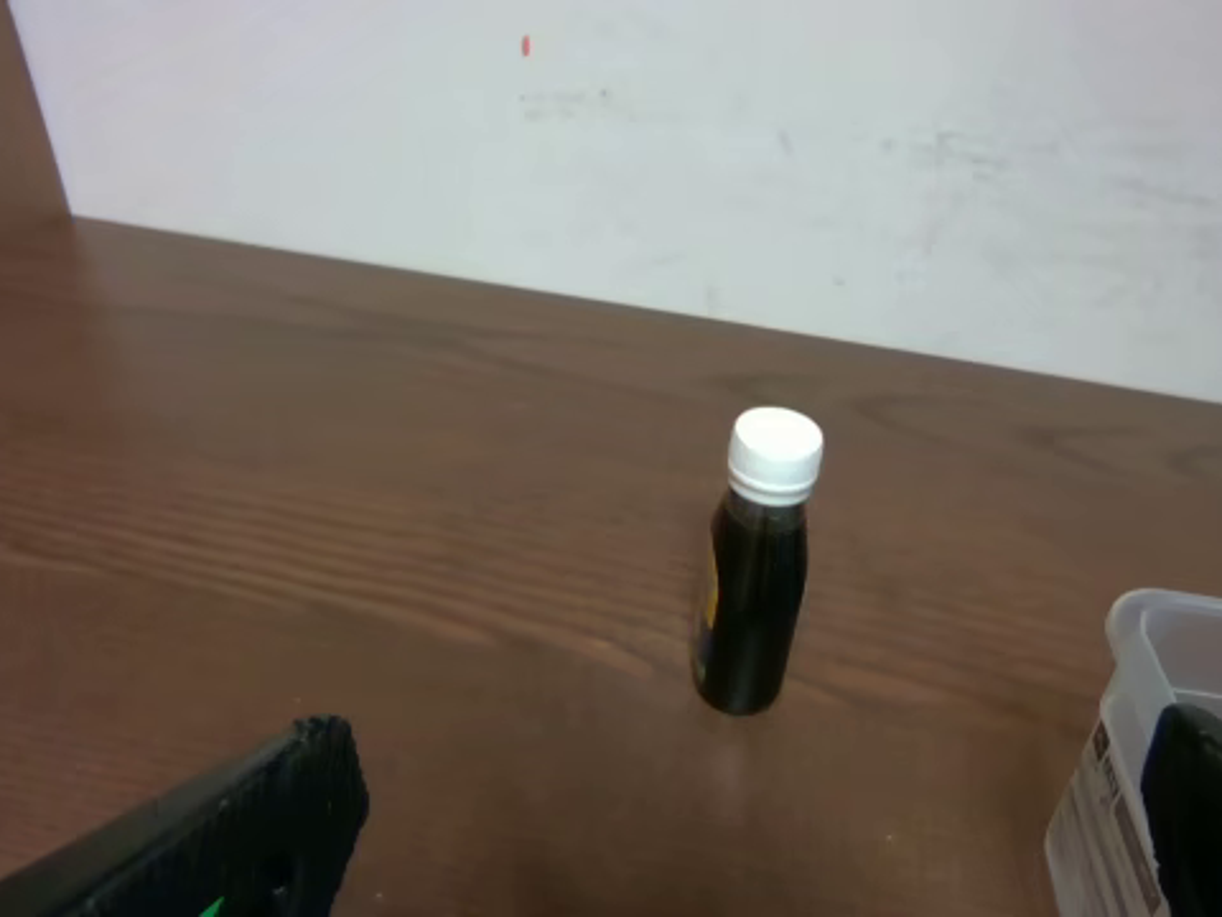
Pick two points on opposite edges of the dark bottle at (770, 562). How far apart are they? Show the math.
True size ~ 3.2 cm
Edges: (711, 554), (804, 568)
Size in the image = sqrt((804 - 711)**2 + (568 - 554)**2) = 94 px
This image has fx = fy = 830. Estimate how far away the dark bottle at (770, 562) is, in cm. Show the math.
Depth = focal length * true size / size in the image = 830 * 3.2 / 94 = 28.3 cm
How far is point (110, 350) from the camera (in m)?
0.47
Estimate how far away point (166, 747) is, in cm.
26.7
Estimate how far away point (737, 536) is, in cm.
27.3
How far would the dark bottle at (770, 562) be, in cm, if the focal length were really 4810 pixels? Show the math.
Depth = focal length * true size / size in the image = 4810 * 3.2 / 94 = 163.7 cm
